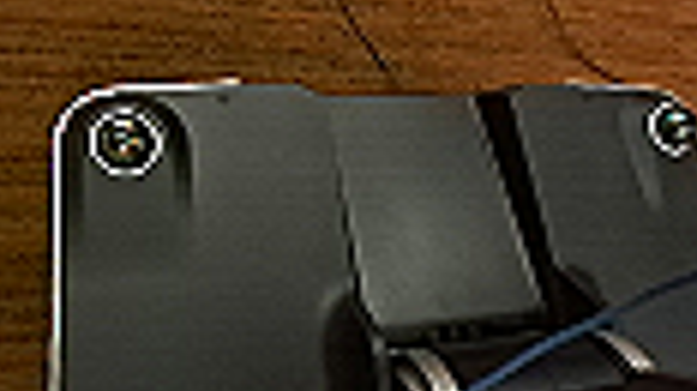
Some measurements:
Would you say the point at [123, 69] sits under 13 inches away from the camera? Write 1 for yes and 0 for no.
0
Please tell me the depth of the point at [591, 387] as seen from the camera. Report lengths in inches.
14.2 inches
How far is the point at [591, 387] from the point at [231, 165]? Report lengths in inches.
12.2 inches
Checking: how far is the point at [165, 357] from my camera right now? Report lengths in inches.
15.5 inches
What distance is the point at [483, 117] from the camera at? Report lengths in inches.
23.1 inches
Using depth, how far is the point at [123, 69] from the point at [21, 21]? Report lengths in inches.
5.4 inches
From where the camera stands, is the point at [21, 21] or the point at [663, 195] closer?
the point at [663, 195]
